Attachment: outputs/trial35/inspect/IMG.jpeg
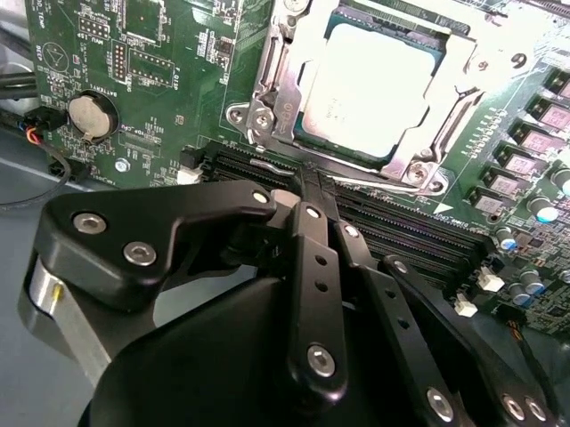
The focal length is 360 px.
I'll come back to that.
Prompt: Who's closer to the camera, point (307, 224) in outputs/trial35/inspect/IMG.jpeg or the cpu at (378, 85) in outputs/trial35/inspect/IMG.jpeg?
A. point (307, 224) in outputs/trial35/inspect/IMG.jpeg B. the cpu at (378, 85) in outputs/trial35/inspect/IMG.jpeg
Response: A

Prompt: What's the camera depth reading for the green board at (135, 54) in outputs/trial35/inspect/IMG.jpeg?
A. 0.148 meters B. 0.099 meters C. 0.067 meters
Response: A

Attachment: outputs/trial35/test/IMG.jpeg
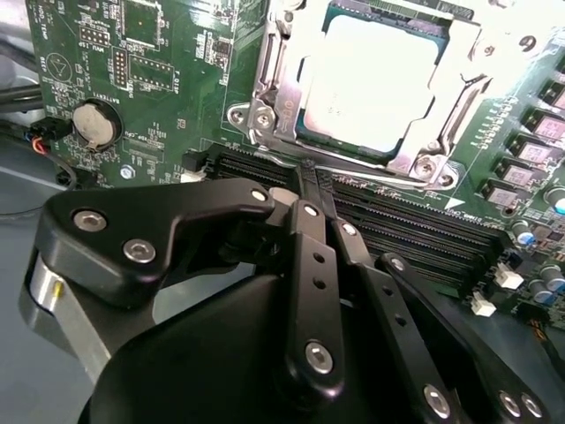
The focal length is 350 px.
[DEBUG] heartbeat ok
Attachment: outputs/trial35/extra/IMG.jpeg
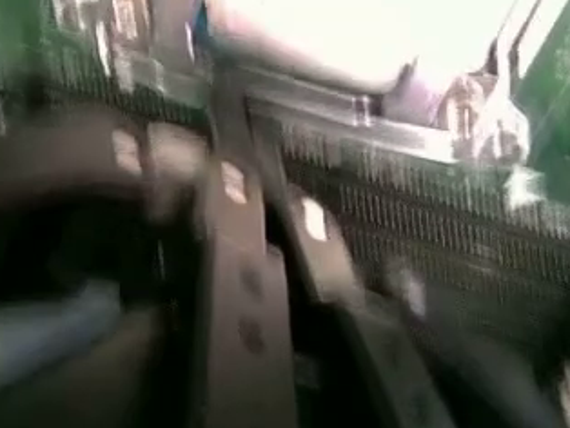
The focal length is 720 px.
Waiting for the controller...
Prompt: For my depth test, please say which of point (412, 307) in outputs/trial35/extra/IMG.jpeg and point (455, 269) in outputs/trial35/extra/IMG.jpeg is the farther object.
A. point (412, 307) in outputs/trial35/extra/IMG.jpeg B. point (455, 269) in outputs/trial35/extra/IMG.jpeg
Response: B

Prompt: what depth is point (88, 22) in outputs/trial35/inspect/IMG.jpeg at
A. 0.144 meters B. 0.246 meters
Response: A

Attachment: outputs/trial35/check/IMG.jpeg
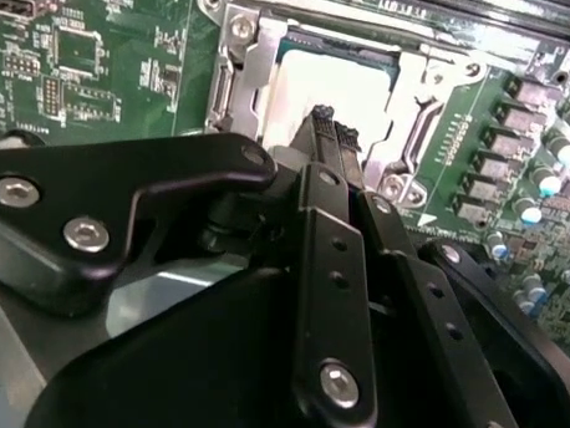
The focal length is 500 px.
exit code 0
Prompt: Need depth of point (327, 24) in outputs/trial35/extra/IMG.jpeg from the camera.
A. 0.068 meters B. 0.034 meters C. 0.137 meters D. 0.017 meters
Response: C

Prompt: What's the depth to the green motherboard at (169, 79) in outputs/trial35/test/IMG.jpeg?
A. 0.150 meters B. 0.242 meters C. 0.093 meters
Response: A

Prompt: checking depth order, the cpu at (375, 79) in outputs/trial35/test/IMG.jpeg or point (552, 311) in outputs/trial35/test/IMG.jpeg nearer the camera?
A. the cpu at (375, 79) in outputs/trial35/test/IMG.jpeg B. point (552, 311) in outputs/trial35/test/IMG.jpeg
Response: A

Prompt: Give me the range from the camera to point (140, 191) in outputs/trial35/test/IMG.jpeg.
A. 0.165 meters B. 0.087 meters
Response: B

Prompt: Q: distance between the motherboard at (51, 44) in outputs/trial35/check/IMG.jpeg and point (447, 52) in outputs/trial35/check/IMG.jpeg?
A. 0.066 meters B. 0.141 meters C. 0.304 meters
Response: B

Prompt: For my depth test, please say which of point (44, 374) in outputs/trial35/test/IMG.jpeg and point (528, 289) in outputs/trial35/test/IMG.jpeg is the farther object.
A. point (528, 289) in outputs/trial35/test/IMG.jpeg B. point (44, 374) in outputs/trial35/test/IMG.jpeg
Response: A

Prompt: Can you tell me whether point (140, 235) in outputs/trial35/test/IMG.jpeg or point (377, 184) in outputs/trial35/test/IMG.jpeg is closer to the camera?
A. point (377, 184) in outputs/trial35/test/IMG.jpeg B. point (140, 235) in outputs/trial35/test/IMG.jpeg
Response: B

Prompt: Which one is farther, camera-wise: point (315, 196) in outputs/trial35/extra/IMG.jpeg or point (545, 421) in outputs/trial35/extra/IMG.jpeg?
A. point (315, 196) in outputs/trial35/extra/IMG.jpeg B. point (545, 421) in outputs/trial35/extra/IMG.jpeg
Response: A

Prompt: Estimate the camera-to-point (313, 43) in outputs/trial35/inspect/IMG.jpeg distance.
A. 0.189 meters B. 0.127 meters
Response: B

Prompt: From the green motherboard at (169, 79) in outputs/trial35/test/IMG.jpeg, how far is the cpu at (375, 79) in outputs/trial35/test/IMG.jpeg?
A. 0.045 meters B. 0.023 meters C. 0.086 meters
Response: C

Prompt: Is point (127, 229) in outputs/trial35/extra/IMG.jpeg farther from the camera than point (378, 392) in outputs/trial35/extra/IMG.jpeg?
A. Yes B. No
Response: A

